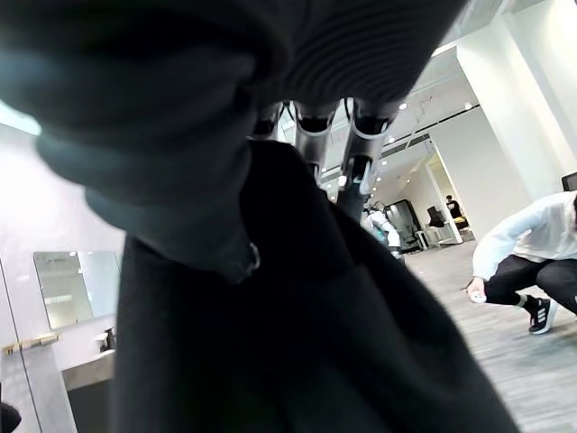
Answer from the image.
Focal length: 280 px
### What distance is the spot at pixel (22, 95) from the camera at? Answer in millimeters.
46 millimeters

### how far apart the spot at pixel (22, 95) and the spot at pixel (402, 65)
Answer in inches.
3.3 inches

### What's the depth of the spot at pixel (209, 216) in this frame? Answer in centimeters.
6.5 centimeters

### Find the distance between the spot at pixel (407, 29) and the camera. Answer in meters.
0.065 meters

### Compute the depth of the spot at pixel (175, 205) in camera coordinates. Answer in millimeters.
61 millimeters

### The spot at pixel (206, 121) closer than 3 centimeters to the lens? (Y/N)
N

